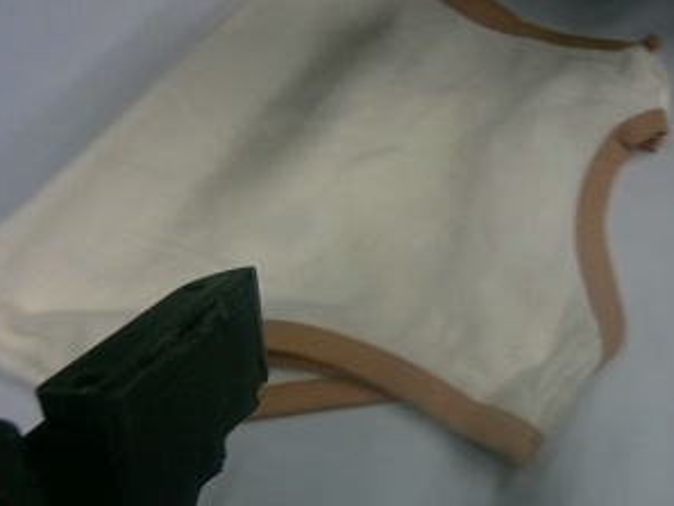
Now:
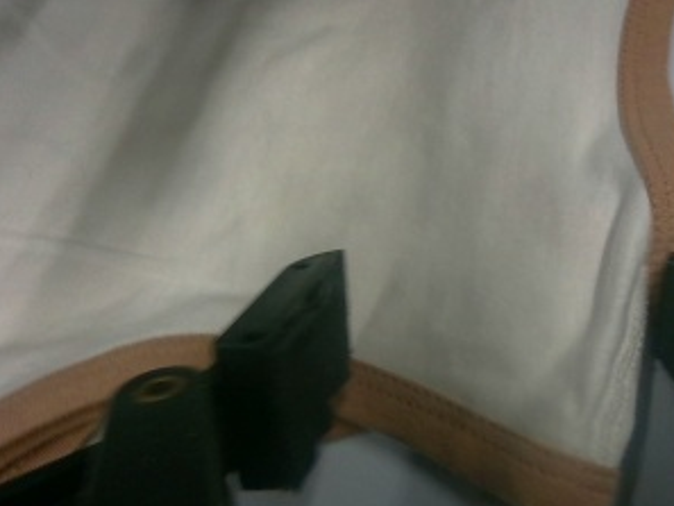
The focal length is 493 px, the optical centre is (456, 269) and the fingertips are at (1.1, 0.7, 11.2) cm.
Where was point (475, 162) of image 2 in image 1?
[485, 249]
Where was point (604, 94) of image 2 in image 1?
[565, 221]
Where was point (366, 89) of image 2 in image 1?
[413, 191]
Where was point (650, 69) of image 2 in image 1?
[594, 213]
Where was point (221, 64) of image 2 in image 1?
[316, 154]
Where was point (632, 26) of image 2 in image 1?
[587, 185]
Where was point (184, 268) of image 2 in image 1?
[280, 282]
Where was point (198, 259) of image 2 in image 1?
[290, 278]
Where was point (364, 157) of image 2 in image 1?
[411, 233]
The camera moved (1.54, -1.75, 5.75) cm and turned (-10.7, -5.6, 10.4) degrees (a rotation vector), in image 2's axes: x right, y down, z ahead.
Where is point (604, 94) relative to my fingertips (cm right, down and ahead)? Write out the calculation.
Same point in image 1: (565, 221)
Lens distortion: small
Without the rotation = (565, 221) rotated by (10.7, 5.6, -10.4) degrees = (602, 98)
Parallax in y = 98 - 94 = 4 px, too small to triangulate
Depth ≈ 10.7 cm
Right of the camera = (x - centre x) · depth / focal length = (604 - 456) · 10.7 / 493 = 3.2 cm
Down from the camera = (y - centre y) · depth / focal length = (94 - 269) · 10.7 / 493 = -3.8 cm
Offset = (right, down, depth) - fingertips = (3.2, -3.8, 10.7) - (1.1, 0.7, 11.2) = (2.1, -4.5, -0.5) cm
Between the fingers? no
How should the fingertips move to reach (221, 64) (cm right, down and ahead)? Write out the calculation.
Same point in image 1: (316, 154)
Lens distortion: small
Without the rotation = (316, 154) rotated by (10.7, 5.6, -10.4) degrees = (333, 81)
Parallax in x = 333 - 221 = 112 px
Pixels from centre = 333 - 456 = -123 px
Depth = (focal length · move right - pixels from centre · move ahead) / parallax = (493 · 1.54 - (-123) · 5.75) / 112 = (759.22 - (-707.25)) / 112 = 1466.47 / 112 = 13.1 cm
Right of the camera = (x - centre x) · depth / focal length = (221 - 456) · 13.1 / 493 = -6.2 cm
Down from the camera = (y - centre y) · depth / focal length = (64 - 269) · 13.1 / 493 = -5.4 cm
Offset = (right, down, depth) - fingertips = (-6.2, -5.4, 13.1) - (1.1, 0.7, 11.2) = (-7.3, -6.1, 1.9) cm
Between the fingers? no
